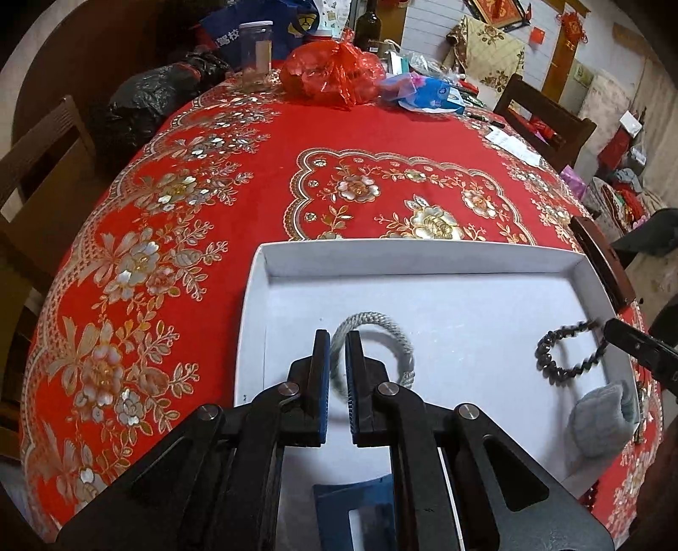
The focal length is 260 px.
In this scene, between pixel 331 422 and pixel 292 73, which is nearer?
pixel 331 422

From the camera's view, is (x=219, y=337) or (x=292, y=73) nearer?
(x=219, y=337)

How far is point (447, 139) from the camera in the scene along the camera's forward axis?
368 mm

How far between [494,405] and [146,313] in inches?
10.24

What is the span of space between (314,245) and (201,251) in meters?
0.102

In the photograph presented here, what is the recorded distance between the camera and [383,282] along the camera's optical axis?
7.40 inches

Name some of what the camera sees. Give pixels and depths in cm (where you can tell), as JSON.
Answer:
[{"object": "white tray", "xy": [424, 250], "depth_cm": 17.7}, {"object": "grey braided bracelet", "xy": [382, 339]}, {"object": "grey fuzzy band", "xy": [602, 420]}, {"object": "counter", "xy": [382, 140], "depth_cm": 33.0}]

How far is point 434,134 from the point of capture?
1.222ft

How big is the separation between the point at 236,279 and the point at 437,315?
14.9 cm

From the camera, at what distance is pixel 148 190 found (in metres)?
0.242

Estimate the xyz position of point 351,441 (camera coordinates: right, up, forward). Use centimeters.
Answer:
(0.9, -9.2, 12.7)

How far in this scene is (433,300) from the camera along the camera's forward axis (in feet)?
0.600

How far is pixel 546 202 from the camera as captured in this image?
0.305m

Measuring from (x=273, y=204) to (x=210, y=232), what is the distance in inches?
2.54

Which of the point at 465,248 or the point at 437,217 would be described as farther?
the point at 437,217

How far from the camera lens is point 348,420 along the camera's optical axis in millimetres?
134

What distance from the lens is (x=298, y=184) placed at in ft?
0.829

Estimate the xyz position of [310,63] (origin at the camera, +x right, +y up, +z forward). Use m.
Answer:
(-0.048, 0.412, 0.377)
